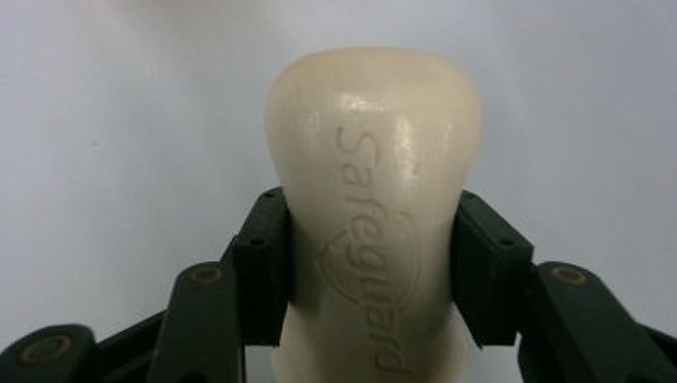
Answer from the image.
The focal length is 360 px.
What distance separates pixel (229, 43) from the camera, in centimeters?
It's roughly 12.1 cm from the lens.
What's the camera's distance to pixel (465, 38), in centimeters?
Approximately 12.3 cm.
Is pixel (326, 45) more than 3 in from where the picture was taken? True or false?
True
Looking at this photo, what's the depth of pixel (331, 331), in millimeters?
Its depth is about 83 mm.
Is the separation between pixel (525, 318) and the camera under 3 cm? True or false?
False
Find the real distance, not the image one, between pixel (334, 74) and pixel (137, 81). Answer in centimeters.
Around 8.2 cm, point to point.
